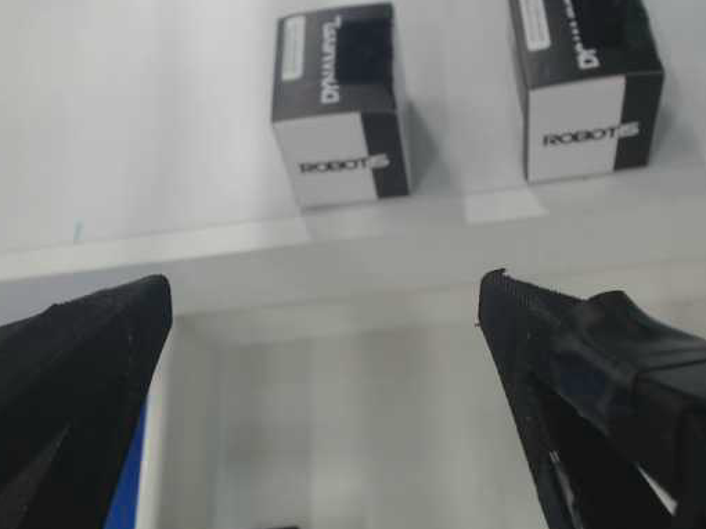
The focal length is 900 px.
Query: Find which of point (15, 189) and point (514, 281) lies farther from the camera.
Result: point (15, 189)
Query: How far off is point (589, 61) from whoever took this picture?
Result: 32.7 cm
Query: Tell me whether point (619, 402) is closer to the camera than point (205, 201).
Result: yes
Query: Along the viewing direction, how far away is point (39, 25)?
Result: 47.5 cm
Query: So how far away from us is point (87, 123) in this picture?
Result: 42.8 cm
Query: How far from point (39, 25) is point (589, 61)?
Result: 29.7 cm
